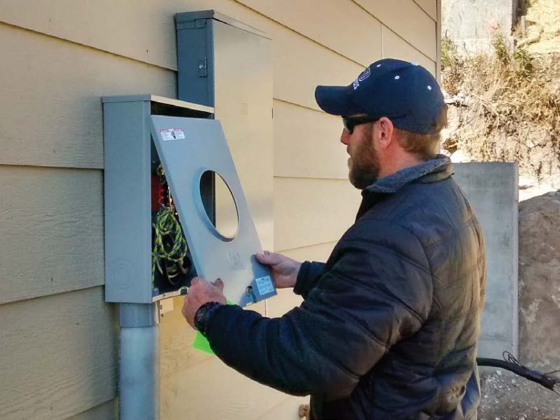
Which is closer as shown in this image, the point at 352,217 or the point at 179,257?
the point at 179,257

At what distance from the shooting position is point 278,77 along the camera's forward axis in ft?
8.93

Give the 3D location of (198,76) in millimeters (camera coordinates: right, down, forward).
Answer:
(-248, -403, 2022)

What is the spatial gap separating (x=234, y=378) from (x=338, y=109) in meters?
1.12

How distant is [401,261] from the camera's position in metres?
1.45

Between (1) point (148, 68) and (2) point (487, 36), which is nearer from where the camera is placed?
(1) point (148, 68)

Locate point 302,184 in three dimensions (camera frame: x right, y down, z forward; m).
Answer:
(0.10, -0.11, 3.03)

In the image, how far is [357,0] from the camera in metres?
3.64

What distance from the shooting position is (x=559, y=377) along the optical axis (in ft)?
18.0

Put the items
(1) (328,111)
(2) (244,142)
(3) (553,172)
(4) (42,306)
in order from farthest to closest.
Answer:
(3) (553,172), (2) (244,142), (1) (328,111), (4) (42,306)

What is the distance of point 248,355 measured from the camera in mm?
1498

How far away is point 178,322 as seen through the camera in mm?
2037

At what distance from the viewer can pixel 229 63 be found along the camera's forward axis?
2.08 m

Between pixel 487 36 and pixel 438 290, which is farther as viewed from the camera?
pixel 487 36

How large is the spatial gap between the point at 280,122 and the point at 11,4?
1.46 meters

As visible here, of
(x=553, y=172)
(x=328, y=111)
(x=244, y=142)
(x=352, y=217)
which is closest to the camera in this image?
(x=328, y=111)

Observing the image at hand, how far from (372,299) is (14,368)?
786 millimetres

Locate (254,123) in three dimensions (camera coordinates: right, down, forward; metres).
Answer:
(-0.09, -0.30, 2.33)

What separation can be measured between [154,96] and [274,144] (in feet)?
3.44

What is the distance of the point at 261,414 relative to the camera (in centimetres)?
263

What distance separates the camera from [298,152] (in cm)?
297

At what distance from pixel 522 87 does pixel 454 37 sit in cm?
178

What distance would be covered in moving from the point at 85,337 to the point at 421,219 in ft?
2.86
